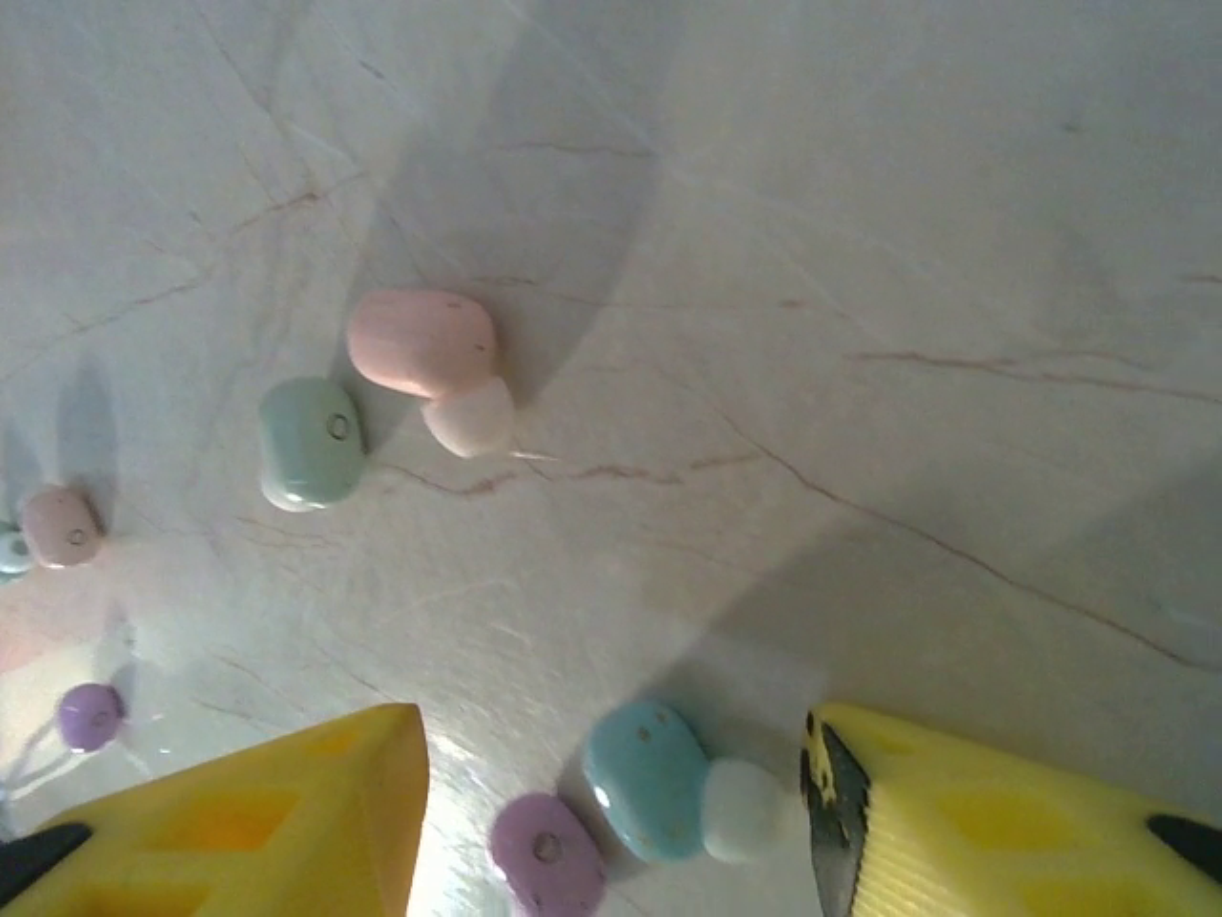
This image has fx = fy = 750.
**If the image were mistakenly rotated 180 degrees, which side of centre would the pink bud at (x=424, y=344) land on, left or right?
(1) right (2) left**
1

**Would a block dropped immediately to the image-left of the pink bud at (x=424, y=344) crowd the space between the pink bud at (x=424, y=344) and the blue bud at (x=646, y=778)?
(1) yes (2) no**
2

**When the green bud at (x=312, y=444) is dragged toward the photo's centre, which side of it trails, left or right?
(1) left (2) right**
1

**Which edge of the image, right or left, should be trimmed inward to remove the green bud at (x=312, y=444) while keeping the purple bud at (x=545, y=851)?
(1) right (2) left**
2

